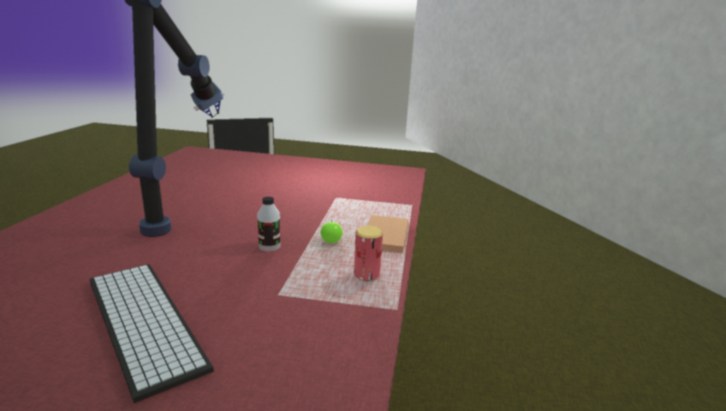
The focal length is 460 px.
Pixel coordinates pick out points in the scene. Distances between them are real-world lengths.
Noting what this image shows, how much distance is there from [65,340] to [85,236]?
0.480 meters

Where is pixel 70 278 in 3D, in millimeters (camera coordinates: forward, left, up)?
(1070, 680, -170)

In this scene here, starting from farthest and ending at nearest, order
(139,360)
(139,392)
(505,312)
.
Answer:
1. (505,312)
2. (139,360)
3. (139,392)

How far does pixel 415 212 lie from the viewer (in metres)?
1.547

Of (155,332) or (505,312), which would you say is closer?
(155,332)

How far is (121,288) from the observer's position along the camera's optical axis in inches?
39.74

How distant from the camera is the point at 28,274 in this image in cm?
107.8

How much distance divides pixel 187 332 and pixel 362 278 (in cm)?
41.2

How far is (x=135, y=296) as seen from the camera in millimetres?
985

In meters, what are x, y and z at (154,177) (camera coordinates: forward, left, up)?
(1.231, 0.558, 0.074)

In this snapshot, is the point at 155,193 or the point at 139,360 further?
the point at 155,193

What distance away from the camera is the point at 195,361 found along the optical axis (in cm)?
80.8

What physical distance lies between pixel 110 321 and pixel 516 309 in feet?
7.209

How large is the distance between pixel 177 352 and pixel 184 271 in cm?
32.6

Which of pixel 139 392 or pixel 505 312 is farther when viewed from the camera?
pixel 505 312

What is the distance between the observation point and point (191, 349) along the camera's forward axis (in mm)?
837

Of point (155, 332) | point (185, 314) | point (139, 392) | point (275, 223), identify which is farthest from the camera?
point (275, 223)

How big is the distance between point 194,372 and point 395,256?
0.611 metres

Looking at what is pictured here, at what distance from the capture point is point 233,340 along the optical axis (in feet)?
2.928

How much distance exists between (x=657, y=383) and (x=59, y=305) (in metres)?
2.350

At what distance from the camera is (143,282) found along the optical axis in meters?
1.039

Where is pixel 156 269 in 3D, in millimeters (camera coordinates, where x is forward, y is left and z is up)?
(1127, 506, -156)

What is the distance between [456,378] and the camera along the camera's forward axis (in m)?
2.057
